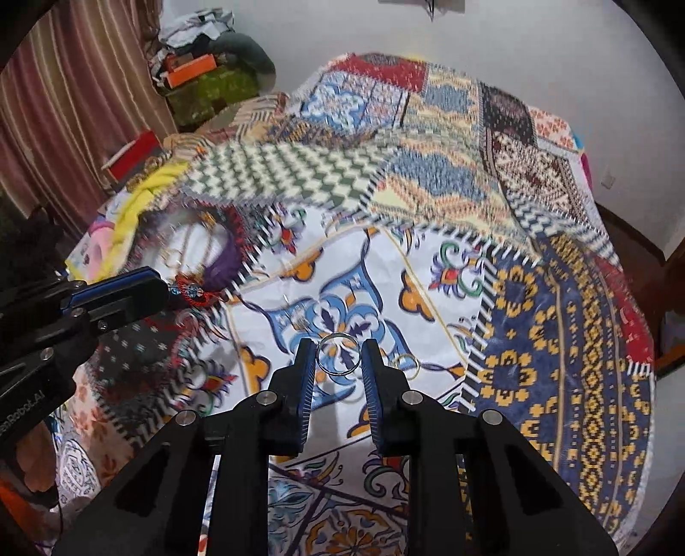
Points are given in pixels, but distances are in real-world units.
point-to-point distance the point at (453,355)–the point at (176,346)	216 mm
range to the point at (453,355)	168 mm
depth of the point at (176,346)	189 mm
lens-to-point at (397,183) distance	246 mm
closer: the point at (165,324) or the point at (162,181)	the point at (165,324)
estimated depth of the point at (492,147)	411 mm
depth of the point at (262,194)	255 mm
